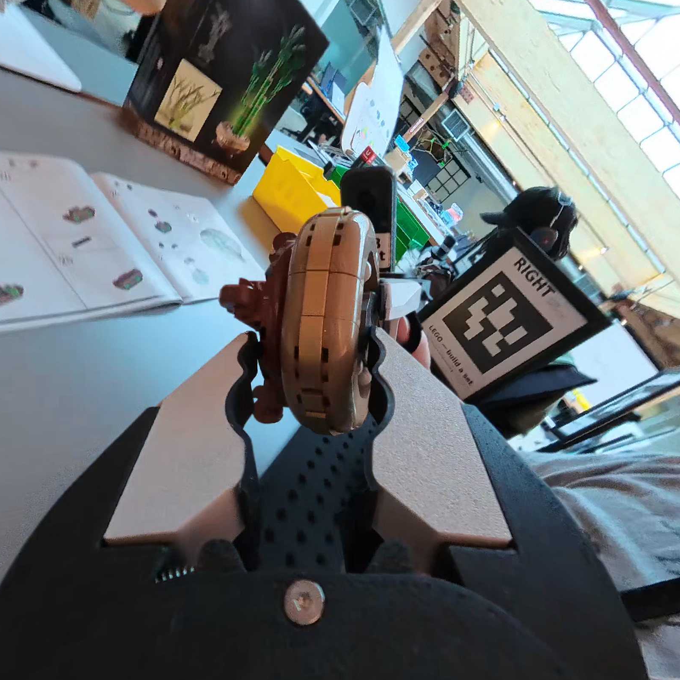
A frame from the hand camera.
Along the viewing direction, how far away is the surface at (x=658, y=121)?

about 5.49 m

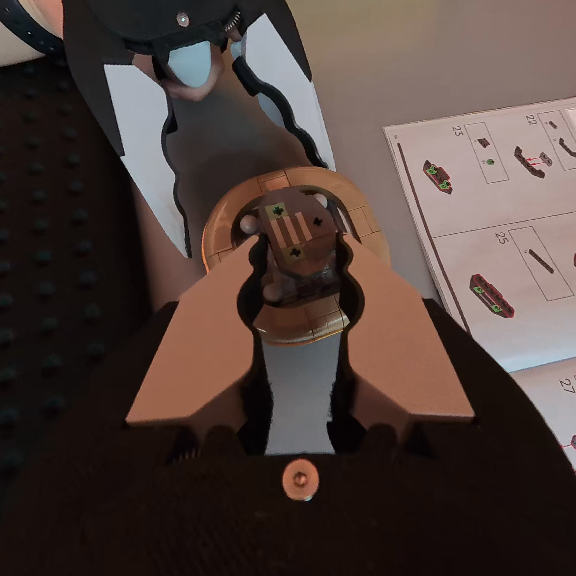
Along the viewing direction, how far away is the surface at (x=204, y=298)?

about 0.10 m

